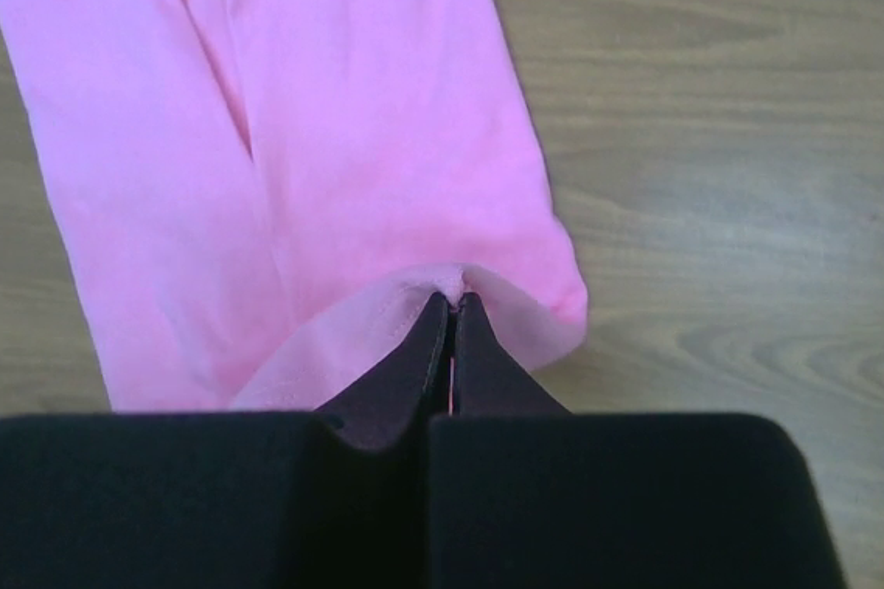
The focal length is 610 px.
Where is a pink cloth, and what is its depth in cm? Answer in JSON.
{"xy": [283, 135], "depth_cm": 28.1}
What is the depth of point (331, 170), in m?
0.276
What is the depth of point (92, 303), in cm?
28.7
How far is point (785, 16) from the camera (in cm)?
25.8
